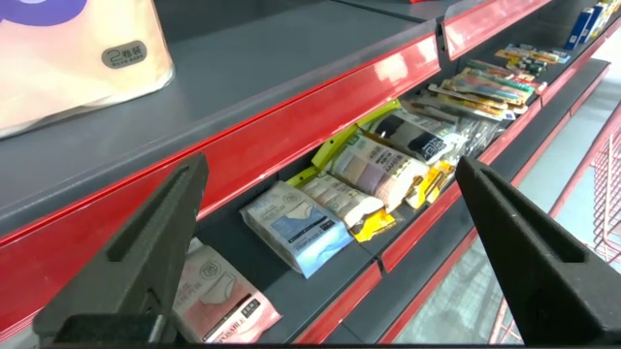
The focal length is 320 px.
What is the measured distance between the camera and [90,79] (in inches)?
7.64

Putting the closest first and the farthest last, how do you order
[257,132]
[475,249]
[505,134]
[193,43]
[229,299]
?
[257,132]
[193,43]
[229,299]
[505,134]
[475,249]

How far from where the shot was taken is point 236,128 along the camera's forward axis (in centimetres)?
19.7

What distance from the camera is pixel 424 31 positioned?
301 millimetres

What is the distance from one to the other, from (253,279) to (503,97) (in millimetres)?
892

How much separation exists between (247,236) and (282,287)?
14.3cm

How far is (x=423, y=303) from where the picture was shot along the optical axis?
3.354 feet

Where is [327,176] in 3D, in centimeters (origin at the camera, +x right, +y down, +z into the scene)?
(4.4, -0.7, 72.9)

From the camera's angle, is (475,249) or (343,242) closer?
(343,242)

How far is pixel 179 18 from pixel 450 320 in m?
1.077

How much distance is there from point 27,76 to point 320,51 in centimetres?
18.9

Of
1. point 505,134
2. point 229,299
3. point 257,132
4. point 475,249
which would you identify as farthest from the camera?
point 475,249

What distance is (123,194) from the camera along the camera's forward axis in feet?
0.541

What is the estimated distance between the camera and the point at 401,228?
2.140ft

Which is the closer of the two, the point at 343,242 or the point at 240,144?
the point at 240,144

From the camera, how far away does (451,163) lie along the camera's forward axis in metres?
0.710

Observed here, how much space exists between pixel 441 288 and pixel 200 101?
1.095 meters

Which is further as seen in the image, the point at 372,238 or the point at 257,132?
the point at 372,238

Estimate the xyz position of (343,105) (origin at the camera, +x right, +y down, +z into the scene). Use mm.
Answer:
(27, -59, 250)

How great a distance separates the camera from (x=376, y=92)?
272 millimetres

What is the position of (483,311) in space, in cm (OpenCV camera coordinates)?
(56.9, 42.5, 102.5)

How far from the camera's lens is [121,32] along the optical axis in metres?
0.191

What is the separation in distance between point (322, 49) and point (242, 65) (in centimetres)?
6.7
